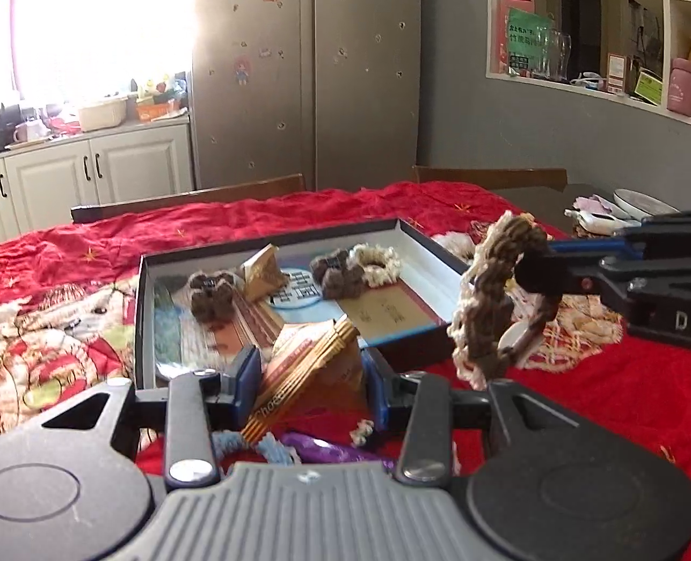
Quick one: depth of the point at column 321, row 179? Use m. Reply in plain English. The point at column 321, row 179 lies at roughly 1.533 m from the camera.
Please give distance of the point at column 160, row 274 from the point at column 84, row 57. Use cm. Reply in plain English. Going straight from the point at column 160, row 274 to the point at column 84, row 57 covers 198.1 cm.
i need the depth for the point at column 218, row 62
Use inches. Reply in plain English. From the viewpoint of this photo, the point at column 218, row 62 is 46.2 in away.
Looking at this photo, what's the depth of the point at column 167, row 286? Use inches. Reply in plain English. Seen from the camera, the point at column 167, row 286 lies at a depth of 15.9 in.
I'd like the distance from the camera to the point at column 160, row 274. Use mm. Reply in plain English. Along the camera's viewing axis, the point at column 160, row 274 is 408 mm out.
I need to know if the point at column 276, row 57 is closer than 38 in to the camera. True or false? false
